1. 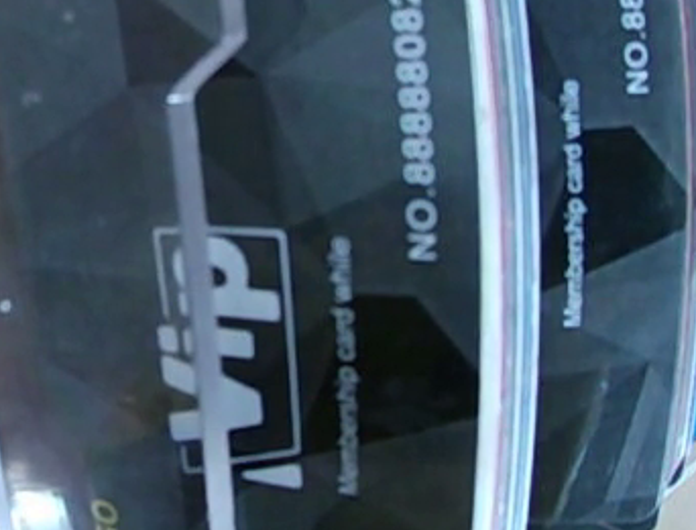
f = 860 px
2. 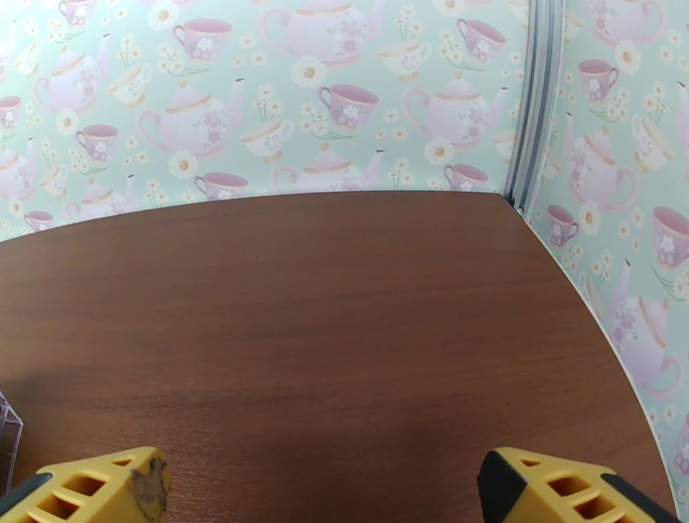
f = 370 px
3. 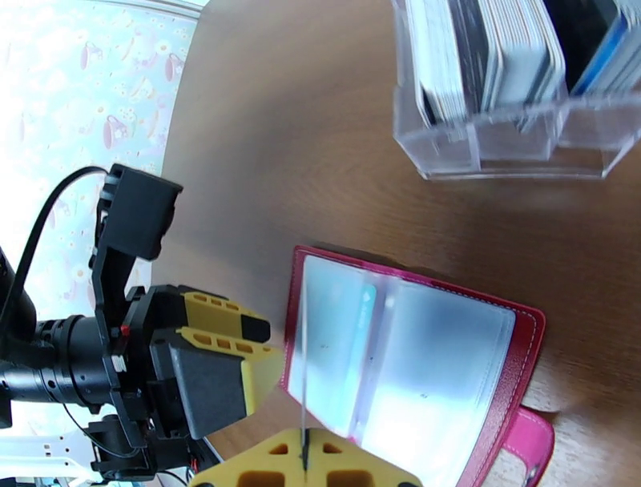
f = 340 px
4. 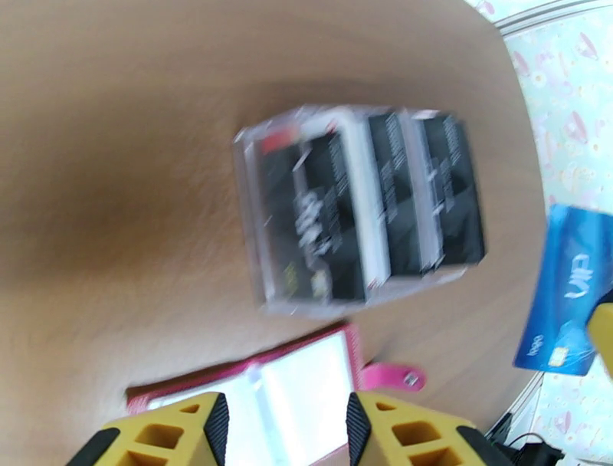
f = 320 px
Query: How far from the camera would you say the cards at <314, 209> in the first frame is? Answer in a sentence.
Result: The distance from the camera to the cards at <314, 209> in the first frame is 75 millimeters.
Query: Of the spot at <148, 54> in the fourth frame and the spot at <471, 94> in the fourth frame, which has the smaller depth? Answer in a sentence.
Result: Of the two, the spot at <148, 54> in the fourth frame and the spot at <471, 94> in the fourth frame, the one nearest the camera is the spot at <148, 54> in the fourth frame.
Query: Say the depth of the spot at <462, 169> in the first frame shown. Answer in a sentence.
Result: The camera is separated from the spot at <462, 169> in the first frame shown by 71 millimeters.
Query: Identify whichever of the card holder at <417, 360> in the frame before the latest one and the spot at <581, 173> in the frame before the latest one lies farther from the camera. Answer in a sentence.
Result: Comparing how far the card holder at <417, 360> in the frame before the latest one and the spot at <581, 173> in the frame before the latest one are from the camera, the farther is the card holder at <417, 360> in the frame before the latest one.
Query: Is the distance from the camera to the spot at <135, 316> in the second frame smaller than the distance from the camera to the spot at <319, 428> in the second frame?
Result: No
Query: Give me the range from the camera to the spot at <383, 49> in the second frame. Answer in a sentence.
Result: The distance between the lens and the spot at <383, 49> in the second frame is 340 millimeters.
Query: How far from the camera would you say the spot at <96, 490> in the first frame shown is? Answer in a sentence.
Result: The camera is separated from the spot at <96, 490> in the first frame shown by 91 millimeters.
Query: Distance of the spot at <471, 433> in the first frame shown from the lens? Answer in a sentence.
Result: Relative to the camera, the spot at <471, 433> in the first frame shown sits at a depth of 78 millimeters.
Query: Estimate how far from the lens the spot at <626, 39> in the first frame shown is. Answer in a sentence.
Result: The scene depth at the spot at <626, 39> in the first frame shown is 89 millimeters.
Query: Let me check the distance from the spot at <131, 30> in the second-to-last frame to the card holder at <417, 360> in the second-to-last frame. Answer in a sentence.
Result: The spot at <131, 30> in the second-to-last frame and the card holder at <417, 360> in the second-to-last frame are 722 millimeters apart.
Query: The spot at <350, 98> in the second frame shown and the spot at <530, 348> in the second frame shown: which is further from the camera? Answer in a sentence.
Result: Out of the spot at <350, 98> in the second frame shown and the spot at <530, 348> in the second frame shown, the one further from the camera is the spot at <350, 98> in the second frame shown.
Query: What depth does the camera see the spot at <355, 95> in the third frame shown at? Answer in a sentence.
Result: Along the camera's viewing axis, the spot at <355, 95> in the third frame shown is 189 millimeters out.
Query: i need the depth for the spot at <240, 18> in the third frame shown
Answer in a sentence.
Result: The camera is separated from the spot at <240, 18> in the third frame shown by 334 millimeters.
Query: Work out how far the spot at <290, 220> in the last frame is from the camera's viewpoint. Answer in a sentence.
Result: The scene depth at the spot at <290, 220> in the last frame is 172 millimeters.
